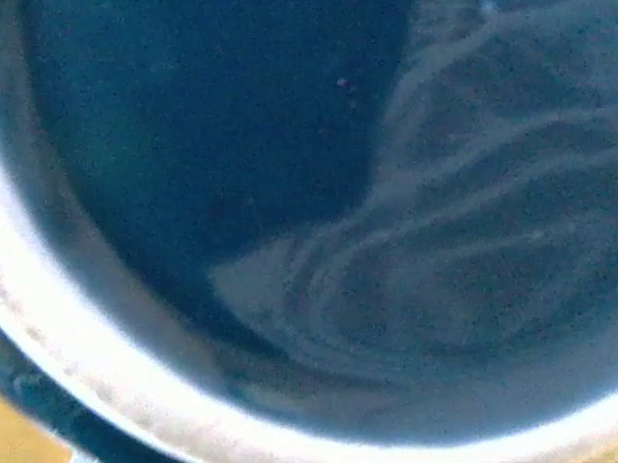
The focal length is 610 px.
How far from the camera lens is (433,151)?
54mm

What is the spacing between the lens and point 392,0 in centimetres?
5.0

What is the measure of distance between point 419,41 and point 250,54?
0.015 metres

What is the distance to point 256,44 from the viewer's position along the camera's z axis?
0.049 meters

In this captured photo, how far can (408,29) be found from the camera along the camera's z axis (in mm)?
51

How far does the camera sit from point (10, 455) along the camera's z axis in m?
3.207

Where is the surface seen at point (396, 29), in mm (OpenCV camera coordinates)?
(7, -17, 51)

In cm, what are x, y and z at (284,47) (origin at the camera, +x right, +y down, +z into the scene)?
(-0.2, -1.5, 4.9)

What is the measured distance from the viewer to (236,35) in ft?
0.158

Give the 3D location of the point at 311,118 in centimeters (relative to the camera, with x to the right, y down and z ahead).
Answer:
(0.0, -1.0, 5.1)

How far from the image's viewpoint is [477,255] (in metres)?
0.056

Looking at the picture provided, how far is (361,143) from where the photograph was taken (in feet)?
0.174

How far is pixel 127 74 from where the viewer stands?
4.8 centimetres
